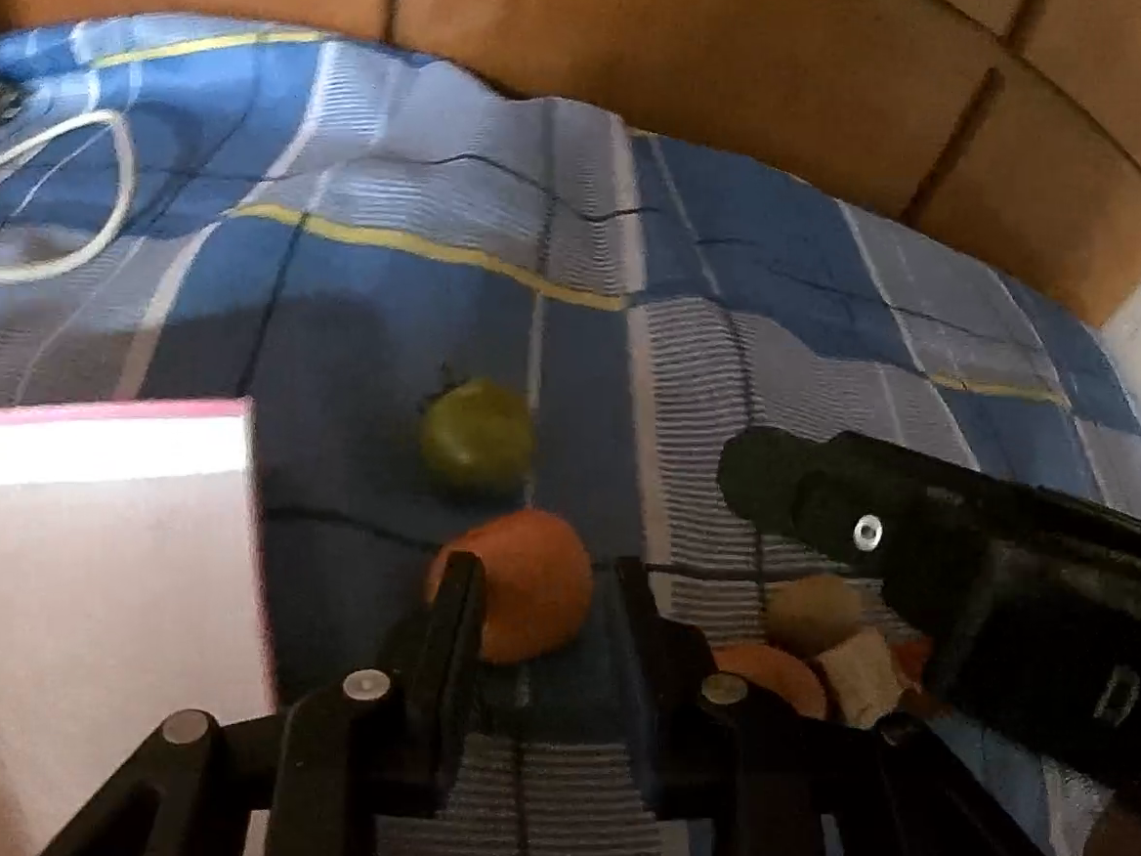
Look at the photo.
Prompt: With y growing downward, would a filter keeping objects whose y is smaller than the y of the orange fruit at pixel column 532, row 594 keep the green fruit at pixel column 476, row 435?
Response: yes

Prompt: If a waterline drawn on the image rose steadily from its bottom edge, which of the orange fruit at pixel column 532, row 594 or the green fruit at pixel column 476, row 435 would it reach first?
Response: the orange fruit

